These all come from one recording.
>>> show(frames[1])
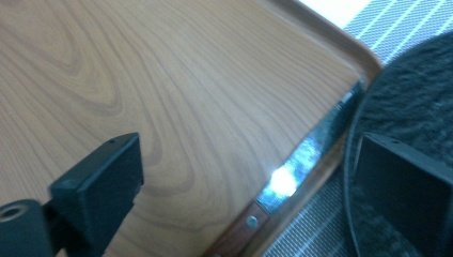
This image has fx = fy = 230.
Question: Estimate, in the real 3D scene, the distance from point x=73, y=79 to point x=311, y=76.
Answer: ~168 millimeters

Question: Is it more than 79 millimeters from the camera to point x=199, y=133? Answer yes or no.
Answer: yes

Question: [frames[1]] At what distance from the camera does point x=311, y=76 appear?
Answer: ~158 millimeters

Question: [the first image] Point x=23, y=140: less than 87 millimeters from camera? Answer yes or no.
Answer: no

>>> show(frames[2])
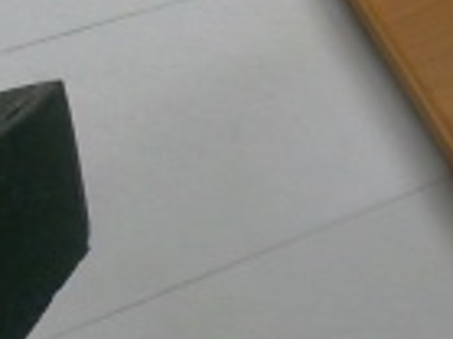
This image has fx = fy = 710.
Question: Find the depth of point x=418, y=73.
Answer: ~219 millimeters

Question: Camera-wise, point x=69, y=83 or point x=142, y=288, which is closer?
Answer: point x=142, y=288

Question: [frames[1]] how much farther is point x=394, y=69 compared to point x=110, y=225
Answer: ~63 millimeters

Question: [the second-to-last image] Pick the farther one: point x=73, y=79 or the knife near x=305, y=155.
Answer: point x=73, y=79

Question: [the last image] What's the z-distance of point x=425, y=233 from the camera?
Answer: ~200 millimeters

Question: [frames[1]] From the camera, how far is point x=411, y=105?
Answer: ~133 millimeters

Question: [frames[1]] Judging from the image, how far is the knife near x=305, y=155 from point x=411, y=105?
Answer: ~66 millimeters

